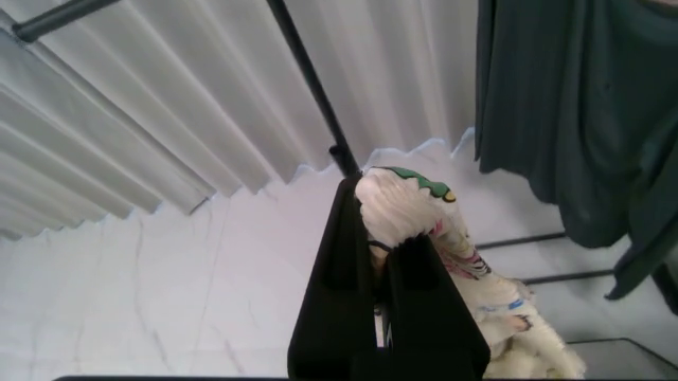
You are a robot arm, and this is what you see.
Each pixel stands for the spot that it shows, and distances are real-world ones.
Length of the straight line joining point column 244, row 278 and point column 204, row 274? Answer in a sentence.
The Euclidean distance from point column 244, row 278 to point column 204, row 274 measures 0.7 feet.

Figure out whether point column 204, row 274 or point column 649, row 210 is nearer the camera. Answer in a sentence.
When point column 649, row 210 and point column 204, row 274 are compared by distance to the camera, the closer is point column 649, row 210.

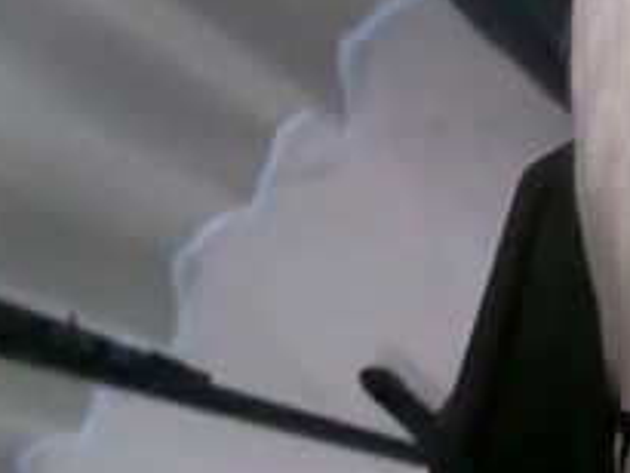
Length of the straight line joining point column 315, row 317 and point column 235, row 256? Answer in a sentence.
The Euclidean distance from point column 315, row 317 to point column 235, row 256 measures 0.6 feet.

